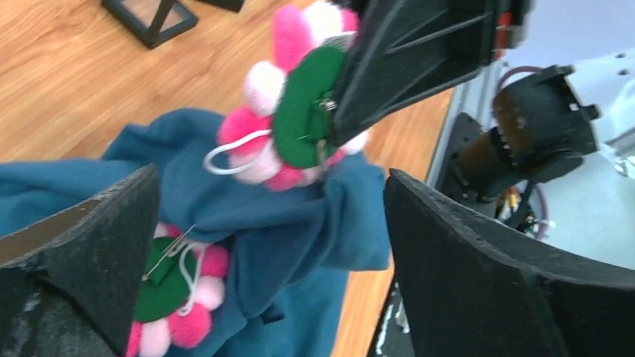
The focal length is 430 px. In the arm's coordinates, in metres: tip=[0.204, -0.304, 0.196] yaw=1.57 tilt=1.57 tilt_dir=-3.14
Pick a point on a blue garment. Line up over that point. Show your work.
Blue garment: at (307, 231)
Where the gripper would land: (272, 177)
Gap right in the image ≈ 0.025 m
Gap up in the image ≈ -0.005 m
Image right, in the arm's axes = (cos(yaw), sin(yaw)) = (cos(1.57), sin(1.57)) = (0.001, 1.000)
Image up, in the arm's axes = (-sin(yaw), cos(yaw)) = (-1.000, 0.001)
Move = gap right * image right + gap up * image up = 0.025 * (0.001, 1.000) + (-0.005) * (-1.000, 0.001) = (0.005, 0.025) m
Goal = tip + move = (0.204, -0.304) + (0.005, 0.025) = (0.209, -0.279) m
Distance to move = sqrt(0.005^2 + 0.025^2) = 0.025 m
Lined up before the move (within 0.02 m)? 0.025 >= 0.02, so no
